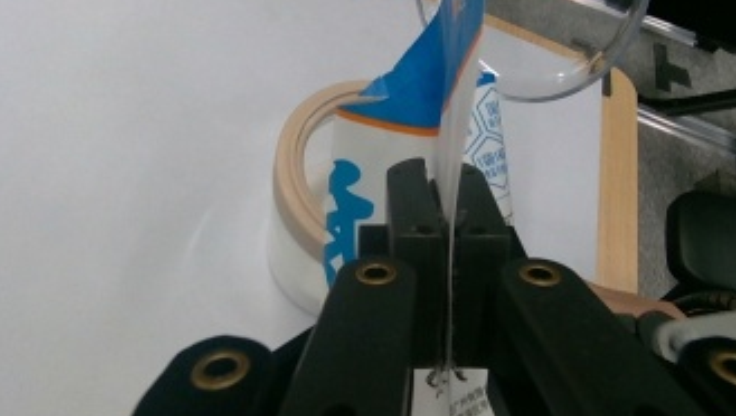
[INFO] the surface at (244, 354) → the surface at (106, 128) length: 9.5 in.
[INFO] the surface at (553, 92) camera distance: 6.7 in.
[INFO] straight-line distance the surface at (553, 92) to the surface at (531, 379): 5.1 in.
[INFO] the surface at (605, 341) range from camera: 2.4 in.
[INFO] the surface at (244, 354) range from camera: 2.5 in.
